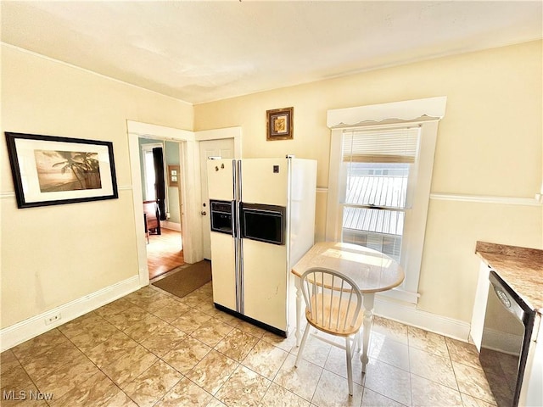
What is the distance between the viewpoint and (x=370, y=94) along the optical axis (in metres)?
2.20

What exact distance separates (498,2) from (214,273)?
3.04 meters

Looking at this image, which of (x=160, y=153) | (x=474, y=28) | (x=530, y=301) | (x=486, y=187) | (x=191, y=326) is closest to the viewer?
(x=530, y=301)

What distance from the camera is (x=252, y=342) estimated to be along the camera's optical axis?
6.68ft

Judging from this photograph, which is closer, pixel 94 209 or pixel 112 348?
pixel 112 348

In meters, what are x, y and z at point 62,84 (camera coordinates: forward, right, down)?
(2.11, -2.02, -1.15)

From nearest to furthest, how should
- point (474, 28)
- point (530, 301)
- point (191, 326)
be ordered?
point (530, 301), point (474, 28), point (191, 326)

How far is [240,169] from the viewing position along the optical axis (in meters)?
2.05

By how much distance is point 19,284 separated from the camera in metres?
1.99

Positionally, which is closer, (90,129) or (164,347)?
(164,347)

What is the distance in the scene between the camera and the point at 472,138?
1.87 meters

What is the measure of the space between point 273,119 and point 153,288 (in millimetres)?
2730

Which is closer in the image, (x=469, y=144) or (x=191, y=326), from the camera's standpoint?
(x=469, y=144)

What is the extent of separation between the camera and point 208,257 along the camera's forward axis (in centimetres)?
383

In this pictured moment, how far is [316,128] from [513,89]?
62.9 inches

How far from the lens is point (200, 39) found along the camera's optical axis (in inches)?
67.3

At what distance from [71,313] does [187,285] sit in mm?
1196

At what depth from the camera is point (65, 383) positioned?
1641 millimetres

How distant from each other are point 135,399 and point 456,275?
9.27ft

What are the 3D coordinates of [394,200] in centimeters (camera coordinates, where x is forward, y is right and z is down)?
(222, 125, -3)

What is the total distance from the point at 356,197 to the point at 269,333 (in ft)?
5.48

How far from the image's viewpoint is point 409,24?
1.52m

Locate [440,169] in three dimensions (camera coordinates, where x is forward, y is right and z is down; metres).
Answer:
(2.00, 1.55, -0.31)
